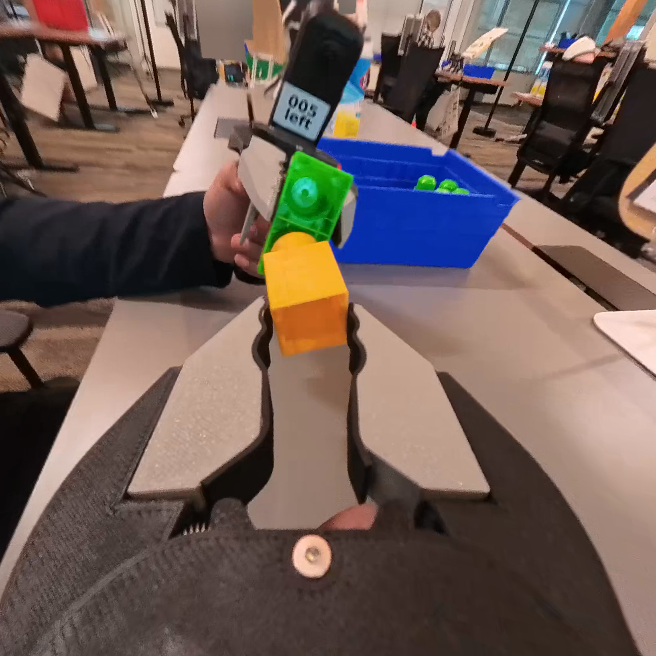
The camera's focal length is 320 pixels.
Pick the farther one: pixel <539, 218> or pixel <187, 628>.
pixel <539, 218>
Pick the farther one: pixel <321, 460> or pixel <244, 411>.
pixel <321, 460>
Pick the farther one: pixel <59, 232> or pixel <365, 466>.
pixel <59, 232>
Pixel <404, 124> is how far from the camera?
~126.5 centimetres
